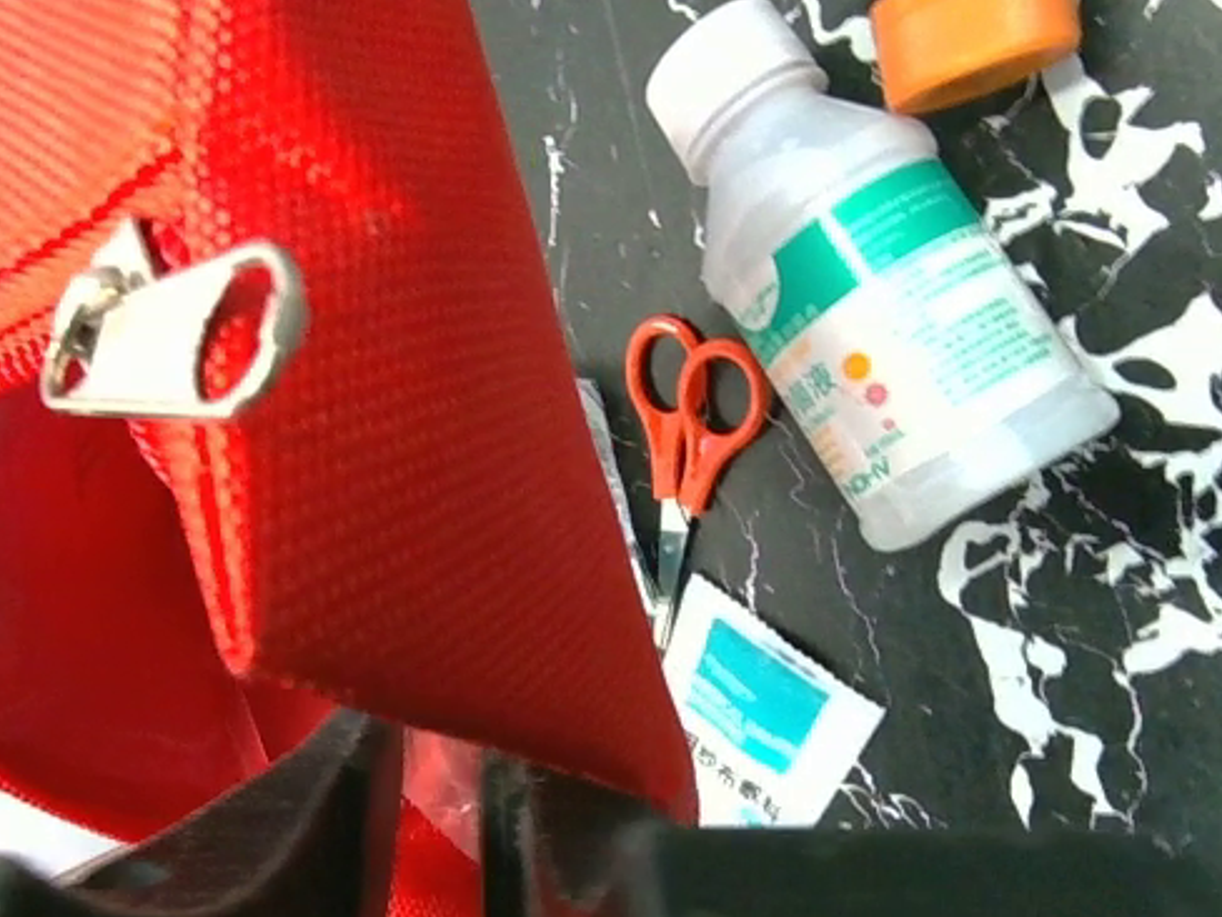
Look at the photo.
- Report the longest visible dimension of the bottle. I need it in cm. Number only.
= 9.9
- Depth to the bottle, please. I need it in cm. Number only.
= 16.0
